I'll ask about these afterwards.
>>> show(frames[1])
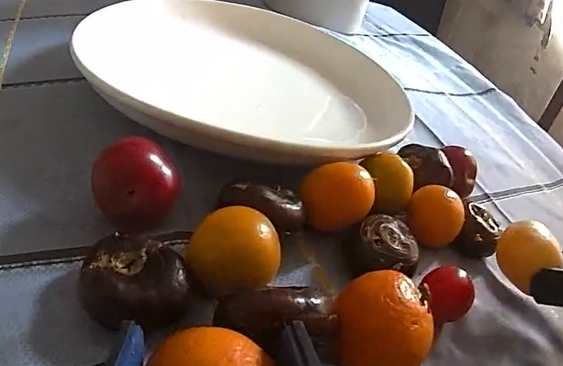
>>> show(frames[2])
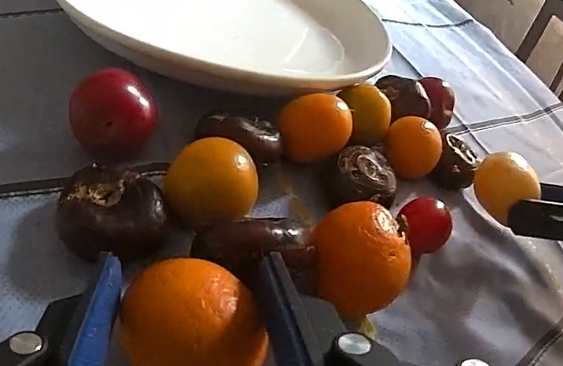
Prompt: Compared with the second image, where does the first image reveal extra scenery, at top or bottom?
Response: Top

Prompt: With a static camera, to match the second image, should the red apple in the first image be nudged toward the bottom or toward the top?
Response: Toward the top

